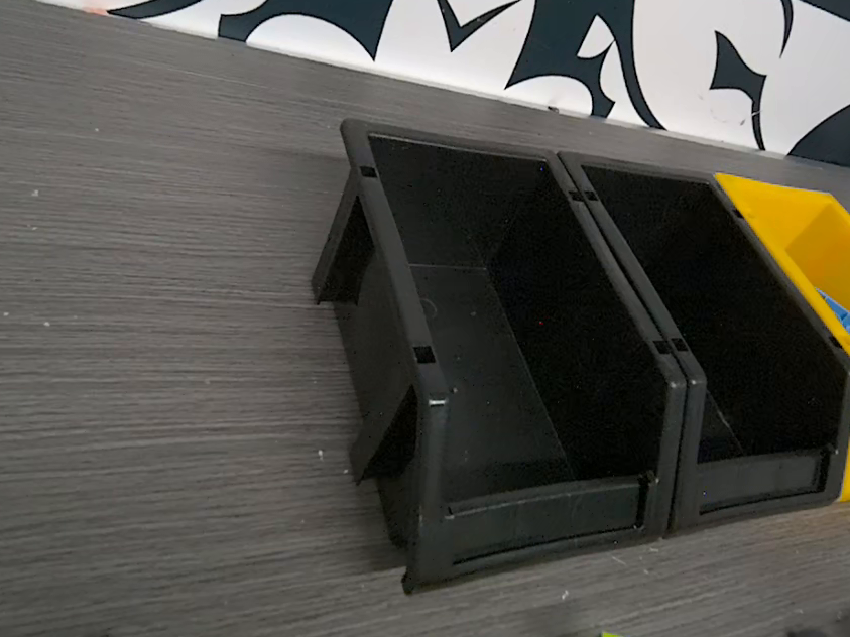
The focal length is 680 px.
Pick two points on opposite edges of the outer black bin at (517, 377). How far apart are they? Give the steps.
Physical size: about 18.1 cm
Edges: (455, 140), (546, 555)
Size in pixels = sqrt((546 - 455)^2 + (555 - 140)^2) = 425 px
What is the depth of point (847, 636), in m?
0.331
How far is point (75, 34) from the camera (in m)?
0.406
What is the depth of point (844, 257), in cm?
44.8
